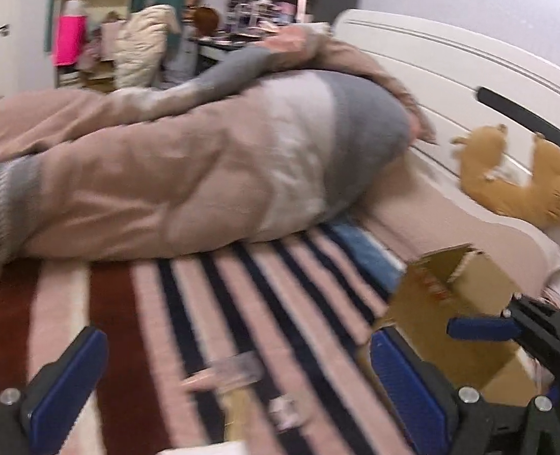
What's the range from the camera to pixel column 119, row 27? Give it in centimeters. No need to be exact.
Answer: 180
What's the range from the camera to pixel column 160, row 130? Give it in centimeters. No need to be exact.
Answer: 42
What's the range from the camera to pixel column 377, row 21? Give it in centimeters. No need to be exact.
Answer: 114
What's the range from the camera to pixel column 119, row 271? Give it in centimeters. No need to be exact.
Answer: 42
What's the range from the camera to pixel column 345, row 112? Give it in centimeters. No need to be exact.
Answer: 56
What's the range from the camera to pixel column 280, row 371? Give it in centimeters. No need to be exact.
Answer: 36
